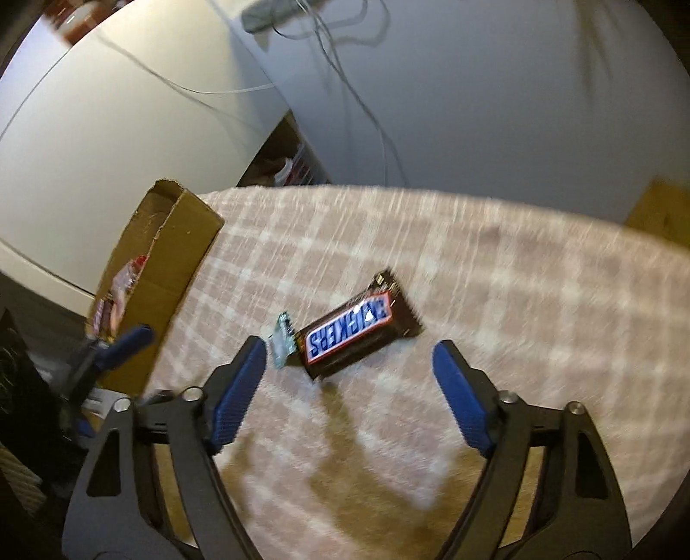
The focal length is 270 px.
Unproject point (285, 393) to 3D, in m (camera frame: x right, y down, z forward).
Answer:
(-0.041, 0.083, 0.166)

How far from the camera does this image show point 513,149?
45.7 cm

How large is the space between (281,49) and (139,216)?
0.47m

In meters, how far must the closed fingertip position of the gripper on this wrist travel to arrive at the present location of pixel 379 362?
0.03

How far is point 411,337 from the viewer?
15.0 cm

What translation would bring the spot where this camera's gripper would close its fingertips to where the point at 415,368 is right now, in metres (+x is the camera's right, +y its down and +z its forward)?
(0.039, 0.018, 0.013)

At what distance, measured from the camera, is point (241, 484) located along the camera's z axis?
5.72 inches

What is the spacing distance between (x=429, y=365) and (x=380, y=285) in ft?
0.18

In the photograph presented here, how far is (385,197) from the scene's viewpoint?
0.20m

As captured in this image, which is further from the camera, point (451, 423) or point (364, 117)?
point (364, 117)

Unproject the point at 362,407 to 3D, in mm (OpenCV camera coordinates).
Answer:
(10, 80, 144)

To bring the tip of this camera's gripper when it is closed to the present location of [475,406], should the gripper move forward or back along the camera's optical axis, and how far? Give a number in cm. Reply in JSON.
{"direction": "back", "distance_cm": 6.3}

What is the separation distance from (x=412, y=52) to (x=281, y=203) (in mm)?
412

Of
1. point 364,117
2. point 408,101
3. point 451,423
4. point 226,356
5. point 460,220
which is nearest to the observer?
point 451,423

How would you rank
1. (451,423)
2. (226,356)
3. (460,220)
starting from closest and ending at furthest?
(451,423), (460,220), (226,356)

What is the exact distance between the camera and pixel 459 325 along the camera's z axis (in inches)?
5.56

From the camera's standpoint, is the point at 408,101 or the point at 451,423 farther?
the point at 408,101

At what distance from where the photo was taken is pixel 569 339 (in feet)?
0.35

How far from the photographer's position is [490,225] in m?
0.15

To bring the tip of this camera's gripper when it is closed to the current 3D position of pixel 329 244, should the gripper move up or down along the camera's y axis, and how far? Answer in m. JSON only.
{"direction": "up", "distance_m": 0.059}

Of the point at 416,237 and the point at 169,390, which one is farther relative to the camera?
the point at 169,390

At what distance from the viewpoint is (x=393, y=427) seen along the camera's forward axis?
13.2 centimetres

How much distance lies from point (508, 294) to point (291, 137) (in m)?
0.74

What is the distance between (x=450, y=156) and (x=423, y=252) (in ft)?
1.74

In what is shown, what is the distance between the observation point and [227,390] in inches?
2.93

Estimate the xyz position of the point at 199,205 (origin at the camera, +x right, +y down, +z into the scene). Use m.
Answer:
(-0.154, -0.071, 0.242)

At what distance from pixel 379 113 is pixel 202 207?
18.96 inches
